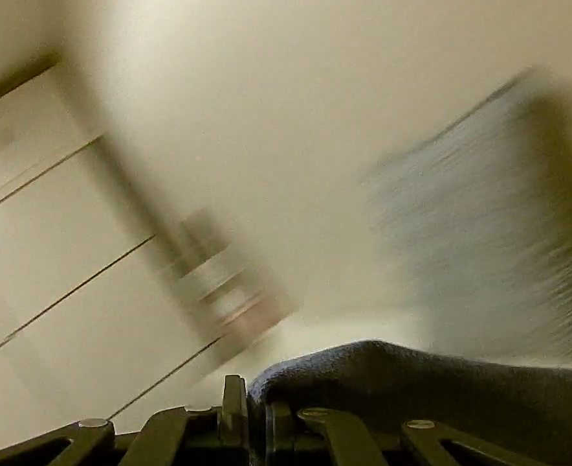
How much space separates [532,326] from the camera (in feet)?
1.82

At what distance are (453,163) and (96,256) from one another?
2.04 metres

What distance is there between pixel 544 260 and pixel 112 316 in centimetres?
206.3

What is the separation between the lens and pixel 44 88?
234.7cm

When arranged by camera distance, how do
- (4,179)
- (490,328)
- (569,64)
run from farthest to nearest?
(4,179)
(490,328)
(569,64)

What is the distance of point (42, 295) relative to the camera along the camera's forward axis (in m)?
2.11

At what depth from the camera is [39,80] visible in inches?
91.55

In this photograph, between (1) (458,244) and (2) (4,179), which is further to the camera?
(2) (4,179)

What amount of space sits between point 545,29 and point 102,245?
219.7 centimetres

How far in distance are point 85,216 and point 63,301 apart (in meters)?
0.45

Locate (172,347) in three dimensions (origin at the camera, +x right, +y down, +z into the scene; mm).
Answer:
(-555, 556, 2281)

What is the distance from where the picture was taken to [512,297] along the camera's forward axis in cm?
57.2

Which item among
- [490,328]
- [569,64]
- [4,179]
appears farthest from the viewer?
[4,179]

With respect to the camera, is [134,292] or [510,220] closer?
[510,220]

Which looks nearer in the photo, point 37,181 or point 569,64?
point 569,64

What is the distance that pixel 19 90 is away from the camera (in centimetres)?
229.1

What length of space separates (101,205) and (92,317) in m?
0.57

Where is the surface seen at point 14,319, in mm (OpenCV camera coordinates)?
(-1292, 387, 2027)

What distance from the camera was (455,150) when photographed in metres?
0.58

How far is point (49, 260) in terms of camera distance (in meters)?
2.17

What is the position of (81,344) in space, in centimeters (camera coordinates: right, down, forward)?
(-97.3, 51.9, 212.4)

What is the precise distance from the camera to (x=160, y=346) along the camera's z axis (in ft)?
7.43

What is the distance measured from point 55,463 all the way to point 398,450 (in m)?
0.06
